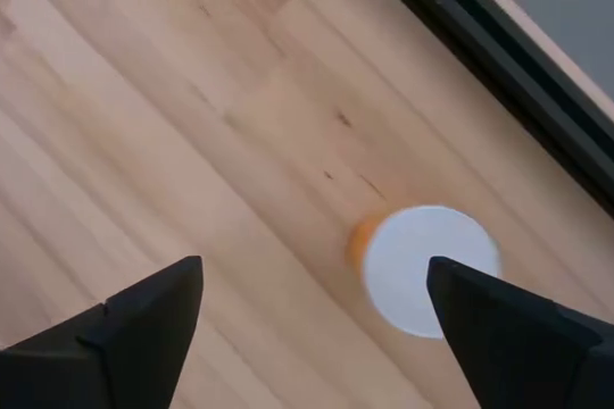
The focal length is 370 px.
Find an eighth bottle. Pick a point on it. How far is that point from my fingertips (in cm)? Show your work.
Where the fingertips would meet: at (321, 269), depth: about 10.9 cm
Eighth bottle: at (413, 269), depth: about 12.4 cm
Ahead = object depth - fingertip depth = 12.4 - 10.9 = 1.5 cm
Right of the fingertips: about 3.2 cm
Down from the fingertips: about 0.3 cm
Total distance = sqrt(ahead^2 + right^2 + down^2) = sqrt(1.5^2 + 3.2^2 + 0.3^2) = 3.5 cm
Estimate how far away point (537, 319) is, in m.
0.067
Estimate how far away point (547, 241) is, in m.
0.187
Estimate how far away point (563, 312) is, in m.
0.070
